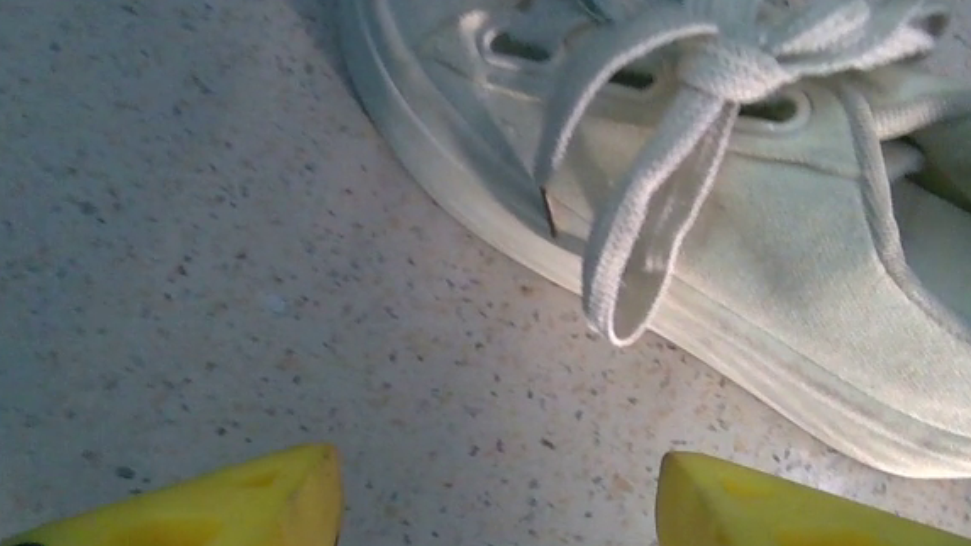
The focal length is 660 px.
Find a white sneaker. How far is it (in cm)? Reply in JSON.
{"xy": [751, 187], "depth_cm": 14.3}
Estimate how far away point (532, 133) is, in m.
0.175
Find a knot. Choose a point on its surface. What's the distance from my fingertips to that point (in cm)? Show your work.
Where the fingertips would meet: at (498, 487), depth ≈ 9.3 cm
Knot: at (724, 68), depth ≈ 13.2 cm
Ahead = object depth - fingertip depth = 13.2 - 9.3 = 3.9 cm
Right of the fingertips ≈ 4.6 cm
Down from the fingertips ≈ -7.0 cm
Straight-line distance = √(ahead² + right² + down²) = √(3.9² + 4.6² + (-7.0)²) = 9.2 cm
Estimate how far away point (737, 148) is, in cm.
14.2
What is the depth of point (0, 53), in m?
0.229
